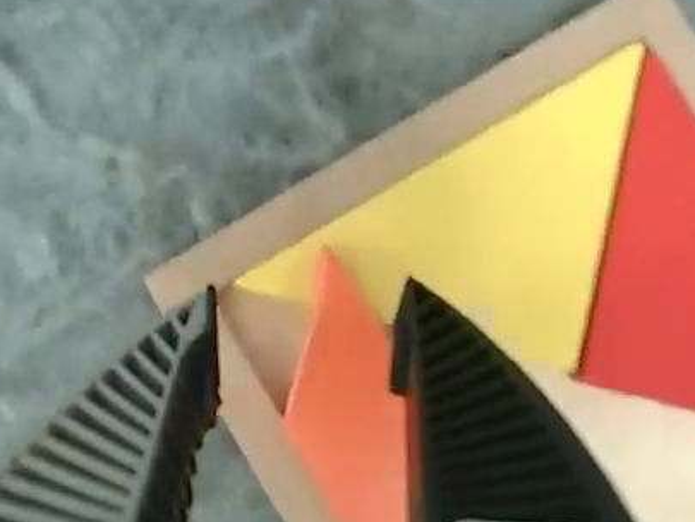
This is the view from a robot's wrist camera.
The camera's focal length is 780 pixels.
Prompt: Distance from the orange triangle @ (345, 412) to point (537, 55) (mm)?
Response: The 3D distance between point (537, 55) and the orange triangle @ (345, 412) comes to 78 millimetres.

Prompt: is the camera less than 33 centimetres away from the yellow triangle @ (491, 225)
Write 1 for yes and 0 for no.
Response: 1

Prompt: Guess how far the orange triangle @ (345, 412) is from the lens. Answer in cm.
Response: The camera is separated from the orange triangle @ (345, 412) by 15.1 centimetres.

